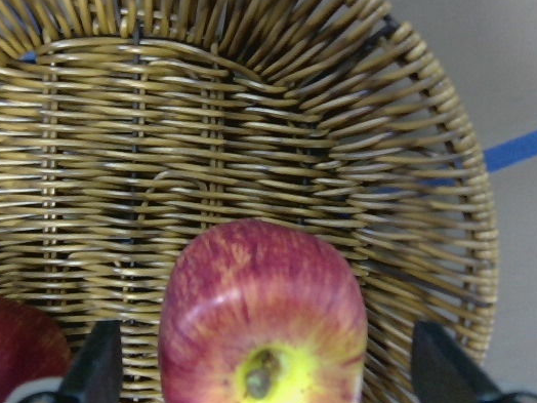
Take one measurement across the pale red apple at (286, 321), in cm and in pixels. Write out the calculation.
Physical span ≈ 5.8 cm
Endpoints: (161, 321), (366, 321)
Span in pixels = 366 - 161 = 205 px
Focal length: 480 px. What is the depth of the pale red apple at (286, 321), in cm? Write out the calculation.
Depth = focal length × physical span / span in pixels = 480 × 5.8 / 205 = 13.6 cm
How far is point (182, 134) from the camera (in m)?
0.18
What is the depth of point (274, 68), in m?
0.17
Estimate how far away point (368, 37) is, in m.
0.14
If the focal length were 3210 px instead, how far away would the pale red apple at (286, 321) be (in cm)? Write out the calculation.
Depth = focal length × physical span / span in pixels = 3210 × 5.8 / 205 = 90.8 cm
